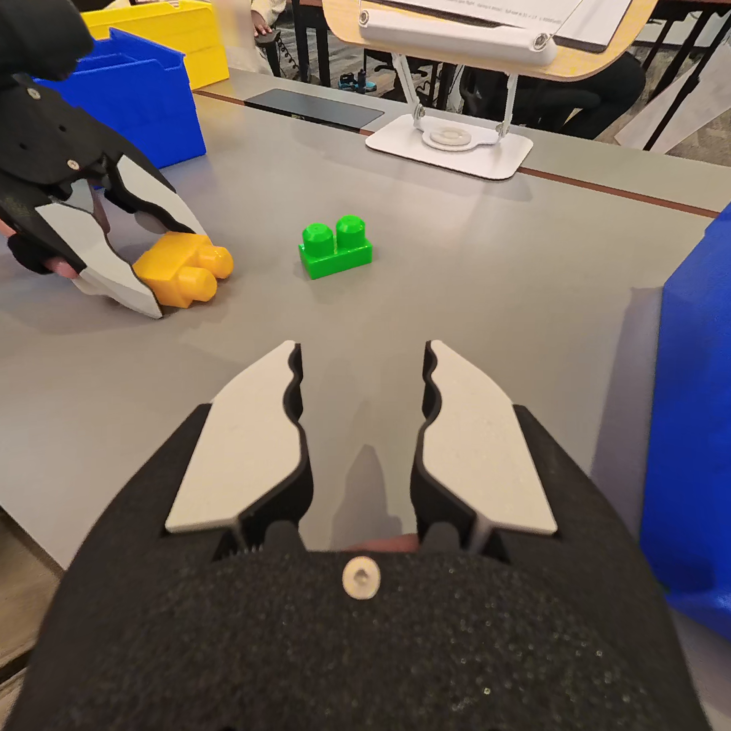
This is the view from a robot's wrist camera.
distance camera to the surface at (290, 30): 342cm
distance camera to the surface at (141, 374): 23cm
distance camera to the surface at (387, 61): 218cm
